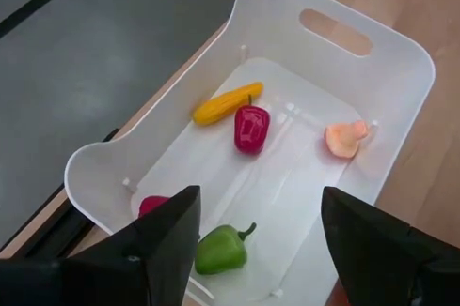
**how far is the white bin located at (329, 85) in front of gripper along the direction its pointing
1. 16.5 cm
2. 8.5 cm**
1. 16.5 cm

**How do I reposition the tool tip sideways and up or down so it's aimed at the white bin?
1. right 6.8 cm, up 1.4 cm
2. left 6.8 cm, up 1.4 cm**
1. right 6.8 cm, up 1.4 cm

